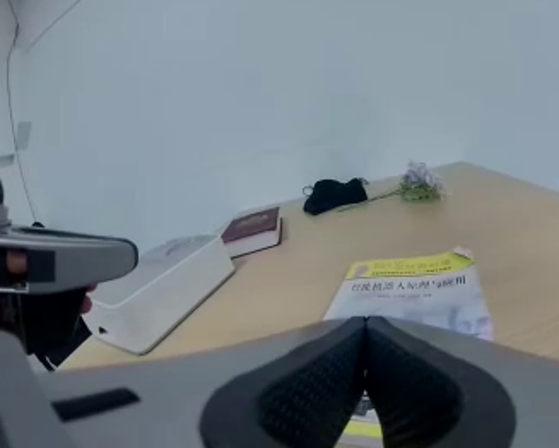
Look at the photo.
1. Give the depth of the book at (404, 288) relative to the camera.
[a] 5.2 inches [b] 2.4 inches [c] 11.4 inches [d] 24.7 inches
c
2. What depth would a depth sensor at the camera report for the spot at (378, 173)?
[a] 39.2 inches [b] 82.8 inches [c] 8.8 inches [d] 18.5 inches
a
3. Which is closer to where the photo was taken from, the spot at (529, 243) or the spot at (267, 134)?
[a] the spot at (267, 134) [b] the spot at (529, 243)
b
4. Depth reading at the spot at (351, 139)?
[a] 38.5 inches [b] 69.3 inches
a
